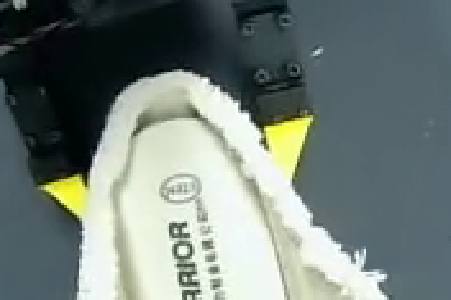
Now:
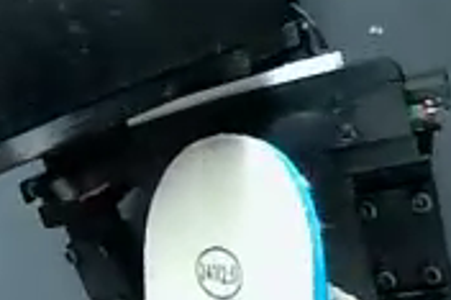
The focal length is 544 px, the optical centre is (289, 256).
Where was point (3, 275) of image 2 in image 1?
out of view
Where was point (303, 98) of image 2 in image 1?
out of view
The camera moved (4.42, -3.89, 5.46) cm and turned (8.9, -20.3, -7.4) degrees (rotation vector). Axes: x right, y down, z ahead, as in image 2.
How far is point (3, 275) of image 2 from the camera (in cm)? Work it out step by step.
Same point in image 1: out of view, so can't triangulate
Estimated depth ~ 24.3 cm
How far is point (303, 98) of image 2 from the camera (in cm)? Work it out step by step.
Same point in image 1: out of view, so can't triangulate
Estimated depth ~ 11.5 cm
